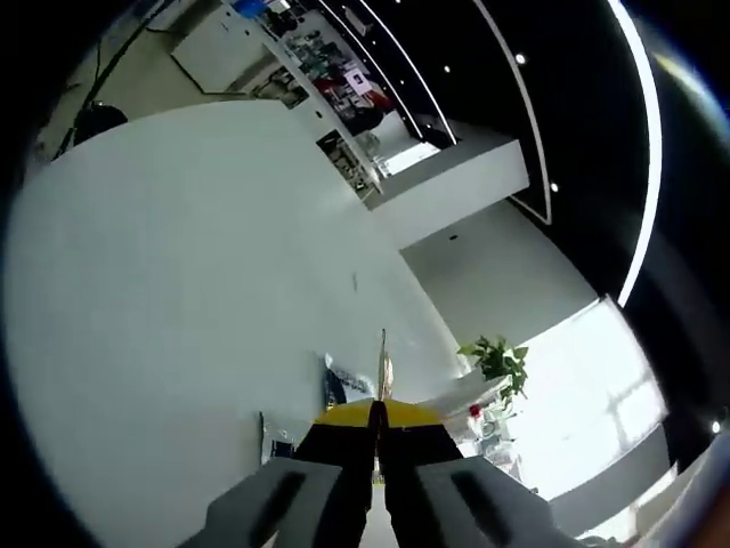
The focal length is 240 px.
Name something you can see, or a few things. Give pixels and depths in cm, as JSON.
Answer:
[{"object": "table", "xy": [207, 285], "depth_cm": 15.9}, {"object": "potted plant", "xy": [497, 360], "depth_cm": 97.5}]

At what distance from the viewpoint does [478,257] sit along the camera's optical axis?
9.789ft

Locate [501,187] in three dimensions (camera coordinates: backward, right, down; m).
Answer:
(-2.427, 1.500, -1.210)

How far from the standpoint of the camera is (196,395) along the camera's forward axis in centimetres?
11.2

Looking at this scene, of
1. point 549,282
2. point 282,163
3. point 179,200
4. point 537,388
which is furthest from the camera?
point 549,282

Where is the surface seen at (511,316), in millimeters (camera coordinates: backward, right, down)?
(-2372, 1507, 309)

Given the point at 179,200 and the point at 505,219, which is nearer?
the point at 179,200

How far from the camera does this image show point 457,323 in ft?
8.73

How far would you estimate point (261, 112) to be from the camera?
383 millimetres

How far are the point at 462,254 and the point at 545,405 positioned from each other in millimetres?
2202

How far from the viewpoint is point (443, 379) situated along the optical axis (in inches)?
29.28

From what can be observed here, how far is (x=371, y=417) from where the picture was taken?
91mm

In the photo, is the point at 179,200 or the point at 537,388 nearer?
the point at 179,200

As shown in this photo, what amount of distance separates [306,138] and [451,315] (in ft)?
8.32

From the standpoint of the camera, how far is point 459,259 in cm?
311.0

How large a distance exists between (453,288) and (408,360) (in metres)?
2.57

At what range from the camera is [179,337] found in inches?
4.71

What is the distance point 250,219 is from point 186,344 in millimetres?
169
